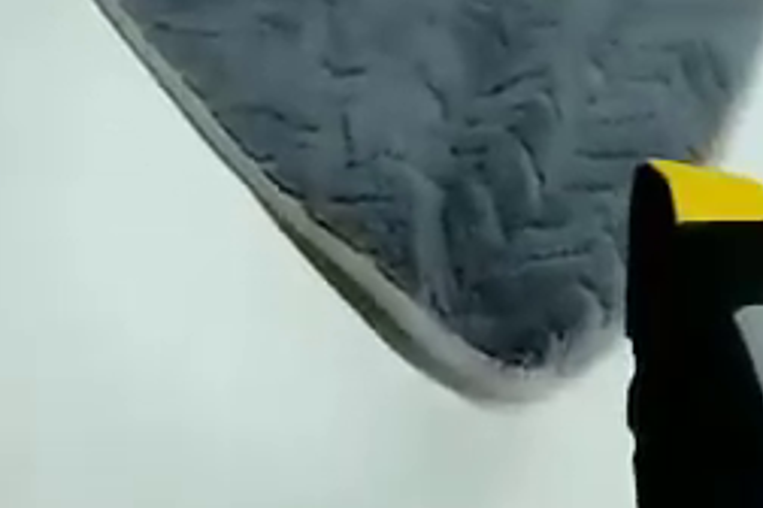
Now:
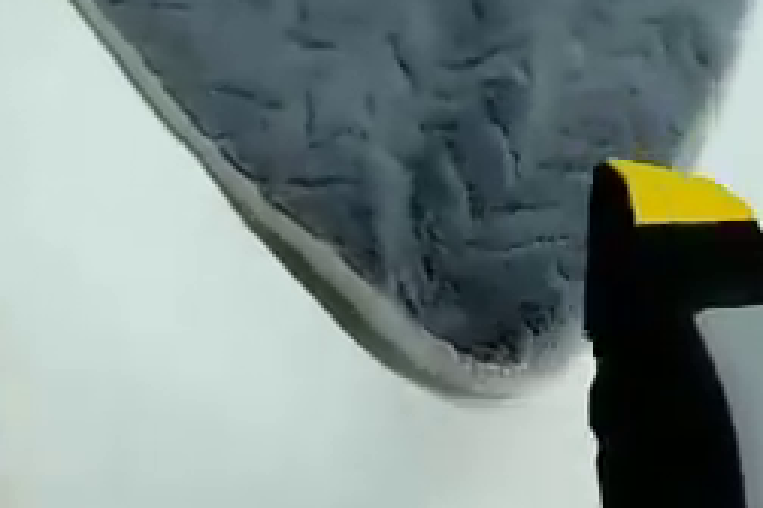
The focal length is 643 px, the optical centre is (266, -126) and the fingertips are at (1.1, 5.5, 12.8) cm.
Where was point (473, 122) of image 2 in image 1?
[502, 145]
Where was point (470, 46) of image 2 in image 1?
[495, 74]
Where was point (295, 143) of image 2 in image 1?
[333, 163]
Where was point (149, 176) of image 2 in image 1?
[195, 193]
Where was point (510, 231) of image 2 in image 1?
[536, 245]
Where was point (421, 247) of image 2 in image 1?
[453, 259]
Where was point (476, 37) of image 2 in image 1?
[501, 65]
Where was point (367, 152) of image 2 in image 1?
[402, 172]
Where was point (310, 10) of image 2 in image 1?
[341, 39]
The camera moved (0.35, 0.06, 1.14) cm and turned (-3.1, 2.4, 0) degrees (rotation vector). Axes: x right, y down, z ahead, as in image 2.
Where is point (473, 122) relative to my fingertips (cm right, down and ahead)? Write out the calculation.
Same point in image 1: (502, 145)
Lens distortion: too large to triangulate
Depth by eye ≈ 17.0 cm
Right of the camera ≈ 6.0 cm
Down from the camera ≈ 7.2 cm
Offset = (right, down, depth) − fingertips = (6.0, 7.2, 17.0) − (1.1, 5.5, 12.8) = (4.9, 1.7, 4.2) cm
If I closed now, would that point be between the fingertips? no
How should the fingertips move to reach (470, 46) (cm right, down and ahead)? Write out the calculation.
Same point in image 1: (495, 74)
Lens distortion: too large to triangulate
Depth by eye ≈ 20.1 cm
Right of the camera ≈ 6.8 cm
Down from the camera ≈ 5.8 cm
Offset = (right, down, depth) − fingertips = (6.8, 5.8, 20.1) − (1.1, 5.5, 12.8) = (5.7, 0.3, 7.3) cm
If I closed now, would that point be between the fingertips? no
